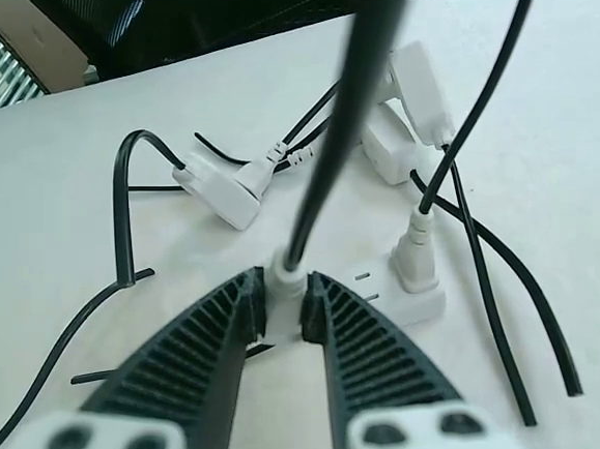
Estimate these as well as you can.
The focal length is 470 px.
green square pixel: Not in this picture
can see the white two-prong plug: Yes
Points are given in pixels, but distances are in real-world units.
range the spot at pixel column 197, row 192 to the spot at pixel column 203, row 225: 4 cm
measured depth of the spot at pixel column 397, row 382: 9 cm
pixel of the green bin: Green bin not found
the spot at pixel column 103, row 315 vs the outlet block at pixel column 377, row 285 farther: The spot at pixel column 103, row 315
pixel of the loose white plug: column 221, row 190
